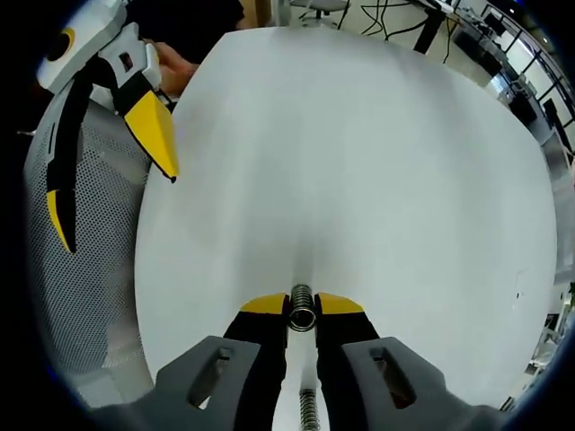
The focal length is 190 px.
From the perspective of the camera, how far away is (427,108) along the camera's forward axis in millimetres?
191

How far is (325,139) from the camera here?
0.574 feet

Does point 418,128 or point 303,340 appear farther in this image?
point 418,128

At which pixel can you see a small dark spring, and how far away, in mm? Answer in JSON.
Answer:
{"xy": [303, 310], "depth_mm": 95}

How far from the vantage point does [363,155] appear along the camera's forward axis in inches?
6.75

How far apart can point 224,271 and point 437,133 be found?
288 mm

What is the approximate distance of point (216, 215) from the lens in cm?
15.9

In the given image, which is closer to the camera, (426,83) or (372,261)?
(372,261)

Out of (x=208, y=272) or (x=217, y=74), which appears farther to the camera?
(x=217, y=74)

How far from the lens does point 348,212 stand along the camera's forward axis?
0.160 m

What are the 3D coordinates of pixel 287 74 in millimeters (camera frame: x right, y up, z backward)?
(-10, 173, -198)

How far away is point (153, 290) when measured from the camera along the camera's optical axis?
0.143 metres

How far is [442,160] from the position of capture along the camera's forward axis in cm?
17.3

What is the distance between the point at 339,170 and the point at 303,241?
0.071 metres

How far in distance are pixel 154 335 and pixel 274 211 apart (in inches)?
7.62

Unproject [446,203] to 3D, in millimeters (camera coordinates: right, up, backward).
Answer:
(166, 9, -161)

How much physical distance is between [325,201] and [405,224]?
0.079 m

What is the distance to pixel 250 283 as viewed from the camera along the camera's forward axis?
0.147m
